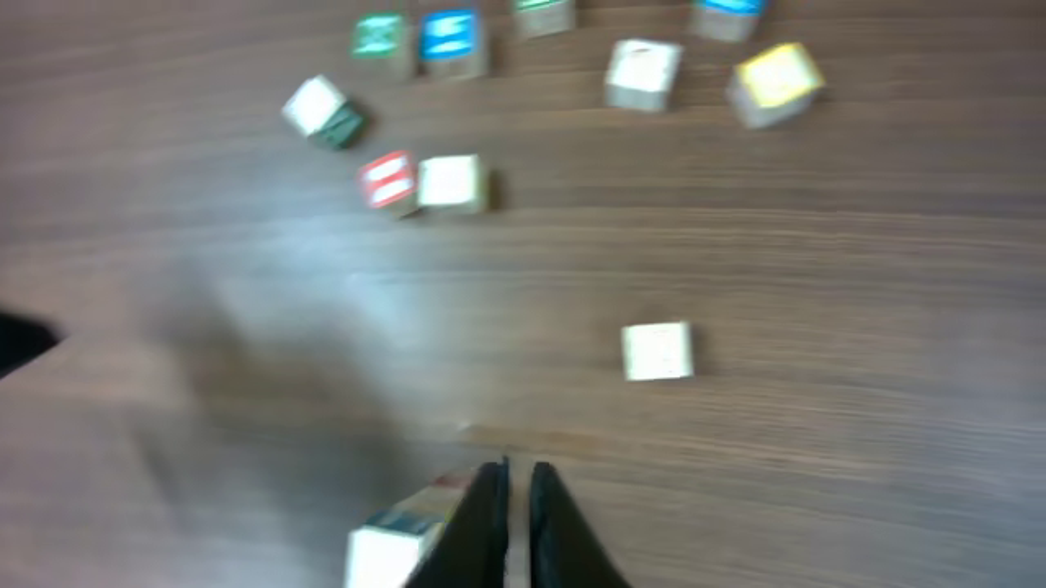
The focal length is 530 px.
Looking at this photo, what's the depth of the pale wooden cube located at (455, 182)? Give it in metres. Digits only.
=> 0.327
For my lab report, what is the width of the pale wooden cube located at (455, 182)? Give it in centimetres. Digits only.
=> 4.2
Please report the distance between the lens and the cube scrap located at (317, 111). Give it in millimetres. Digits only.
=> 353
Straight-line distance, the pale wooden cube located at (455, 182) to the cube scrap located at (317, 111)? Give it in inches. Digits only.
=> 4.4
